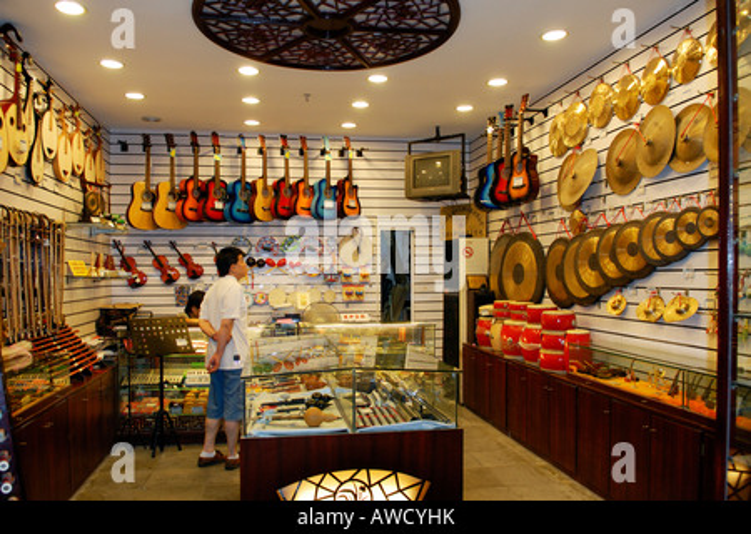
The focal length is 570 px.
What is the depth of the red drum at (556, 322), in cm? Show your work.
Opposite edges: (540, 320), (575, 320)
Actual size ≈ 28.0 cm
Size in pixels = 575 - 540 = 35 px
Depth = focal length * actual size / size in pixels = 570 * 28.0 / 35 = 456.0 cm
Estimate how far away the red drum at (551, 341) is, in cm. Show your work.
Opposite edges: (540, 341), (564, 341)
Actual size ≈ 19.1 cm
Size in pixels = 564 - 540 = 24 px
Depth = focal length * actual size / size in pixels = 570 * 19.1 / 24 = 453.6 cm
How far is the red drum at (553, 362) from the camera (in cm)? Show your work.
Opposite edges: (538, 360), (565, 360)
Actual size ≈ 21.2 cm
Size in pixels = 565 - 538 = 27 px
Depth = focal length * actual size / size in pixels = 570 * 21.2 / 27 = 447.6 cm
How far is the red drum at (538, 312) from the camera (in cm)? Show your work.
Opposite edges: (526, 309), (557, 309)
Actual size ≈ 27.0 cm
Size in pixels = 557 - 526 = 31 px
Depth = focal length * actual size / size in pixels = 570 * 27.0 / 31 = 496.5 cm
